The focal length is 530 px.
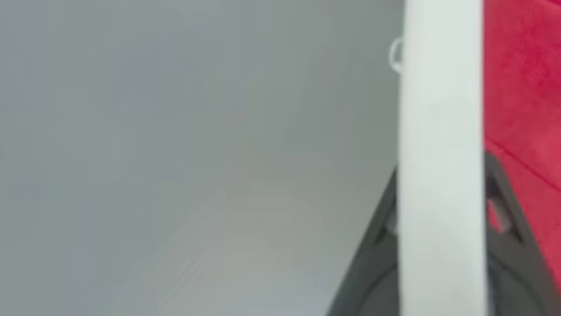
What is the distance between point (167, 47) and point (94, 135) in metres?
0.043

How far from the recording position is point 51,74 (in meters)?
0.222

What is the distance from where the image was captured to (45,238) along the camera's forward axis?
22.9cm

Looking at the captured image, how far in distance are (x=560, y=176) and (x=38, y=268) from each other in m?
0.199

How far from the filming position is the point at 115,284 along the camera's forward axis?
22.8 centimetres

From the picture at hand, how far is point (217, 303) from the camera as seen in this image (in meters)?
0.223

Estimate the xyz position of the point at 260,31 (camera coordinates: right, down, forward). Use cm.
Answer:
(-0.7, -4.9, 20.9)

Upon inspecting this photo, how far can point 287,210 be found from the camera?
0.705 ft

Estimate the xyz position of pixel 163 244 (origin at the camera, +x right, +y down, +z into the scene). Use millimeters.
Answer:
(-43, 33, 223)

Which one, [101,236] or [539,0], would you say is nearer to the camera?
[539,0]

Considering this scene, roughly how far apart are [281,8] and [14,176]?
0.119 meters

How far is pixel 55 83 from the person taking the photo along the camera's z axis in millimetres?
222

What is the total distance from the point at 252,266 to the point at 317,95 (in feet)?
0.238

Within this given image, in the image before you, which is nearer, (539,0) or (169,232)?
(539,0)

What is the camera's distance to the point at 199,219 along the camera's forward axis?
220 millimetres

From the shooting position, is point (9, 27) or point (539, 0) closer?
point (539, 0)

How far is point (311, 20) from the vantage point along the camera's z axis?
0.675ft
